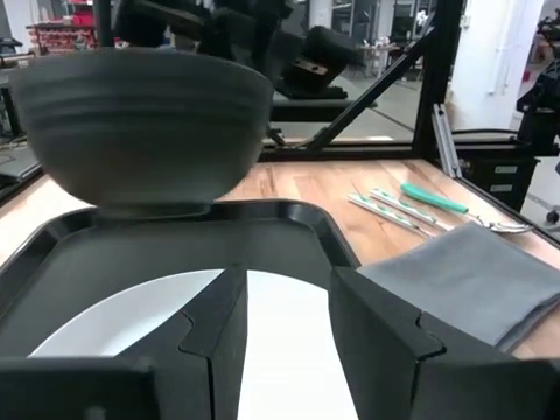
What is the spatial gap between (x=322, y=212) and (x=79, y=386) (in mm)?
455

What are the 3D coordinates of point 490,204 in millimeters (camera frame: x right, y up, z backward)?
(306, 8, -571)

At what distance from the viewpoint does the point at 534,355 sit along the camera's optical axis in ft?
1.011

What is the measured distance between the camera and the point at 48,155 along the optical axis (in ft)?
0.575

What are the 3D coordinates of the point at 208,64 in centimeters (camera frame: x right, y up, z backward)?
(-3.3, 6.7, -17.2)

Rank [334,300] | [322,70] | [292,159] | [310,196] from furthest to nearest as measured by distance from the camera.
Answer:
[292,159], [310,196], [322,70], [334,300]

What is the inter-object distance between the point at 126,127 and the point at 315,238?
1.090 ft

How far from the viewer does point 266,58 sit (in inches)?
10.95

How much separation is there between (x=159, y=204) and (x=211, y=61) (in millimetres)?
76

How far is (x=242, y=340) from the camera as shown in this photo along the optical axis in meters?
0.090

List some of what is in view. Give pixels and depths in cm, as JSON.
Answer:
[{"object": "plate", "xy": [274, 338], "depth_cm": 30.0}]

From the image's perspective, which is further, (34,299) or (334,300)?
(34,299)

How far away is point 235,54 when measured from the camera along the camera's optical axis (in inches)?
10.41

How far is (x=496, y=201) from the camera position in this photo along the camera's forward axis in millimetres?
578

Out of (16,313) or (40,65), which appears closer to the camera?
(40,65)

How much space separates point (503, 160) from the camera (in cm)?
76.4

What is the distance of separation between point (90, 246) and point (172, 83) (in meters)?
0.350

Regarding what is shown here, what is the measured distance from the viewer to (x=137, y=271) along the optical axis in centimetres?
39.6
